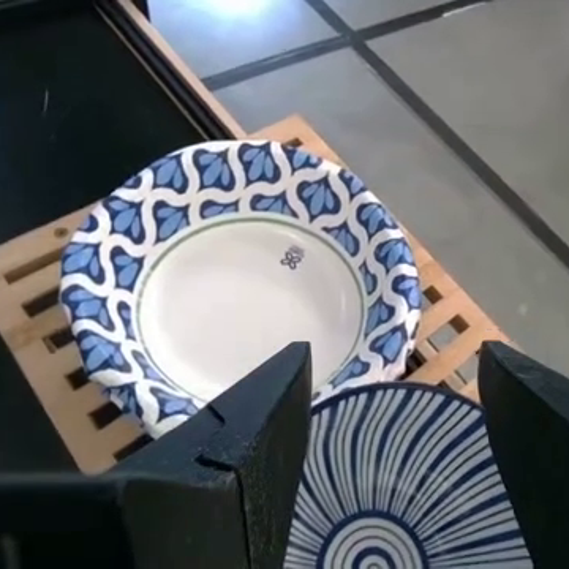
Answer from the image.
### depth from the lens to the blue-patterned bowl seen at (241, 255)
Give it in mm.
335 millimeters

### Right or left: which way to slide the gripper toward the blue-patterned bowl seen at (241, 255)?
left

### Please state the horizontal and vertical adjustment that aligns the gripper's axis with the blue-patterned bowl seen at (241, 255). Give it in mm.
left 89 millimeters / down 46 millimeters

